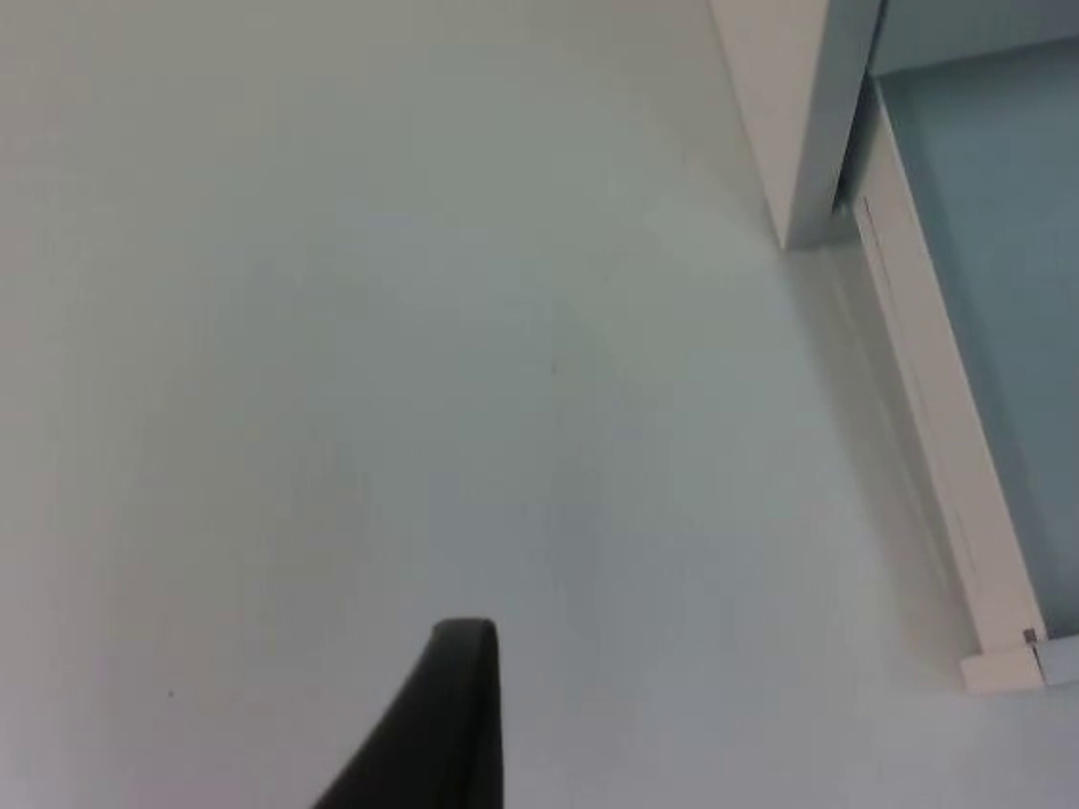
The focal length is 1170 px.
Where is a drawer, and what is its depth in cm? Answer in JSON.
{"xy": [993, 159], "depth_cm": 41.0}
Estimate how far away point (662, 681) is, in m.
0.388
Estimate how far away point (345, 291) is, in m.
0.464
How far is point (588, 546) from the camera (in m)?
0.409
